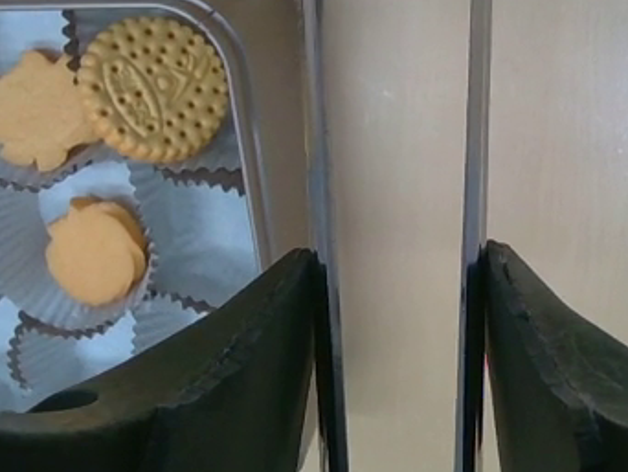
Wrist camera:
Check if the spot at (280, 131) is closer to camera than the spot at (140, 184).
A: No B: Yes
Answer: B: Yes
farther from camera: the spot at (393, 56) than the spot at (257, 89)?
A: Yes B: No
Answer: A: Yes
Please tell me the depth of the spot at (294, 162) as seen from the camera.
A: 45.6 centimeters B: 24.9 centimeters C: 13.6 centimeters
Answer: B: 24.9 centimeters
Give me the range from the camera to the spot at (164, 74).
A: 13.9 centimeters B: 4.5 centimeters C: 7.9 centimeters D: 24.5 centimeters
Answer: D: 24.5 centimeters
Now find how far the spot at (280, 131) is from the spot at (164, 74).
A: 4.6 centimeters B: 9.8 centimeters
Answer: A: 4.6 centimeters
